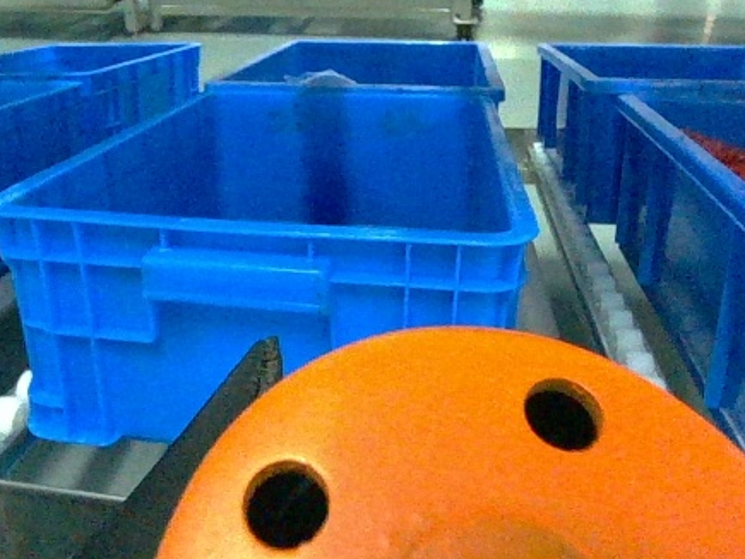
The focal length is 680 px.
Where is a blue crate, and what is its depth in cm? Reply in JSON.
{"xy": [136, 264], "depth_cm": 39.2}
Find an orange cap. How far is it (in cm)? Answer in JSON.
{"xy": [432, 462], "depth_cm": 6.8}
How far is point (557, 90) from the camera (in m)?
1.067
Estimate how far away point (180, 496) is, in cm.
7.3
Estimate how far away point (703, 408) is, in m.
0.542
